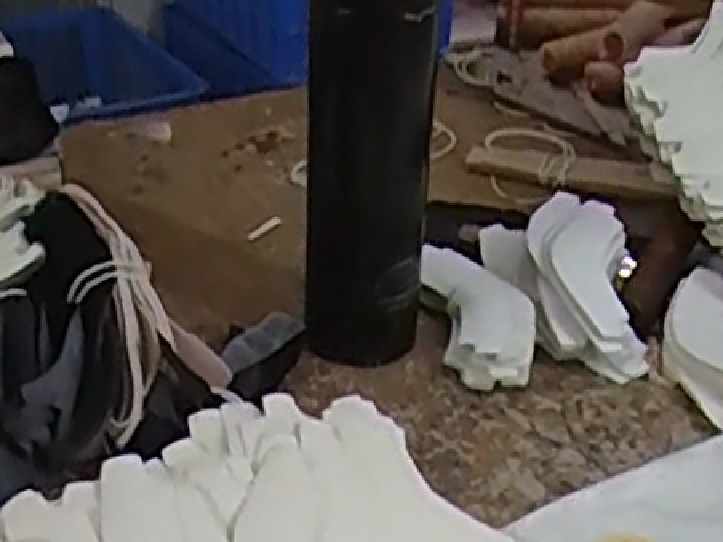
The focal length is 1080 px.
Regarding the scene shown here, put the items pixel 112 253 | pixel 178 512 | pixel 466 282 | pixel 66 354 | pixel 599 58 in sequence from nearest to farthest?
pixel 178 512 → pixel 66 354 → pixel 112 253 → pixel 466 282 → pixel 599 58

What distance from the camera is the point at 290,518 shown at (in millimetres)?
419

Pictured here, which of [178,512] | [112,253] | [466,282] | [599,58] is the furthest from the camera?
[599,58]

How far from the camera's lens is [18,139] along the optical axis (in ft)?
1.94

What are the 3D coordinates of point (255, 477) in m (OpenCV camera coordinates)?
(-0.043, 0.083, 0.432)

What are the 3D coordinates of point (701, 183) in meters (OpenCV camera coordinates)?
(0.209, -0.054, 0.664)

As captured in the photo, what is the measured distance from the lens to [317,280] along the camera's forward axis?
1.961 ft

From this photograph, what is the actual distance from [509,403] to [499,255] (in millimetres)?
149

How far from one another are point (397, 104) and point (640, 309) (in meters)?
0.20

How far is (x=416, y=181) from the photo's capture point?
58.6 cm

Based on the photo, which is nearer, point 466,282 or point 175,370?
point 175,370

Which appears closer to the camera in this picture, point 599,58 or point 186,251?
point 186,251

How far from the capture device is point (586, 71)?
889 mm

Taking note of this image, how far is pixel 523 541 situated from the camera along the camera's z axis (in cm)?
47.2

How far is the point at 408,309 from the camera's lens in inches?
23.81

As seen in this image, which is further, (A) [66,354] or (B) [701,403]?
(B) [701,403]

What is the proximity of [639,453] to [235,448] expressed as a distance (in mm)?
216

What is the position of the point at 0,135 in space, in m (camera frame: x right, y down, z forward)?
(-0.193, -0.073, 0.588)

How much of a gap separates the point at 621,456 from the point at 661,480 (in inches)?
1.43

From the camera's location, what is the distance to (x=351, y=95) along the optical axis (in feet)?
1.85

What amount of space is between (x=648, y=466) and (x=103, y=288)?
0.28 m

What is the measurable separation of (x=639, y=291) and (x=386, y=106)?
0.20 m

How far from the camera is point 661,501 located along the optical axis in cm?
49.0
